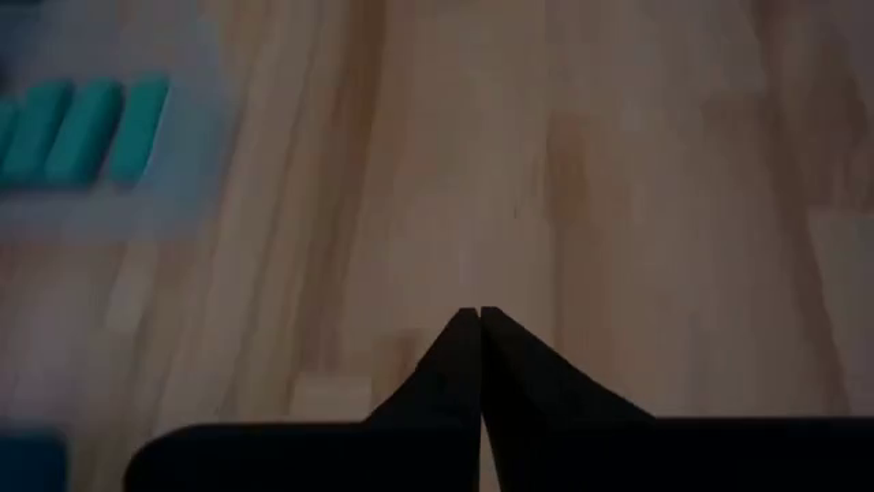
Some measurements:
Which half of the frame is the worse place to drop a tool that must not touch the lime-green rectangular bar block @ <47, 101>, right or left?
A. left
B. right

A

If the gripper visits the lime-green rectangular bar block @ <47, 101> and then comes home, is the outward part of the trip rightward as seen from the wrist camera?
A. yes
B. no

B

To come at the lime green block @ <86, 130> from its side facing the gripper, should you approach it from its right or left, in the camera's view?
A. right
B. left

A

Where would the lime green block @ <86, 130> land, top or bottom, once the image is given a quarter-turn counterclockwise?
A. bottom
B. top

A

